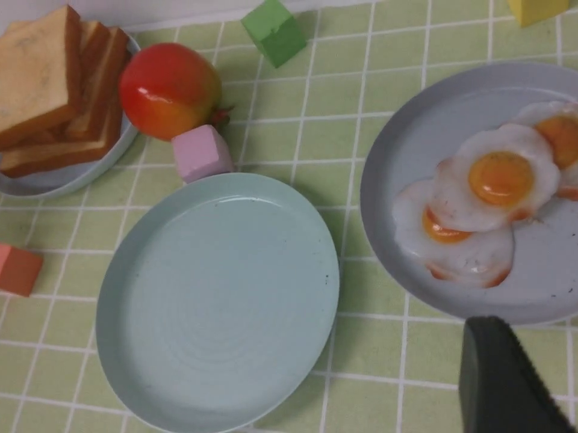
how much further back is the spot at (409,88) compared to the spot at (434,189)
Measure in inches. Tell me briefly.
Looks like 2.4 inches.
I'd like to know the distance between the spot at (257,315) and the spot at (42,237). Measure in inches. Tell me briefly.
8.9 inches or so.
What depth would a depth sensor at the camera report for the spot at (42,237)? Measure in inches. Tell me briefly.
19.4 inches from the camera.
Need depth of the spot at (524,53) from the camera. Measure in inches. Tell me briefly.
15.6 inches or so.
Which one is closer up, the spot at (257,315) or the spot at (534,298)? Tell me briefly.
Looks like the spot at (534,298).
Quick one: depth of the spot at (364,333)? Measure in inches. Tell me briefly.
About 14.0 inches from the camera.
How far is the spot at (434,189) located from the spot at (534,298)? Measure in inches. Tell me briefly.
Best guess: 3.6 inches.
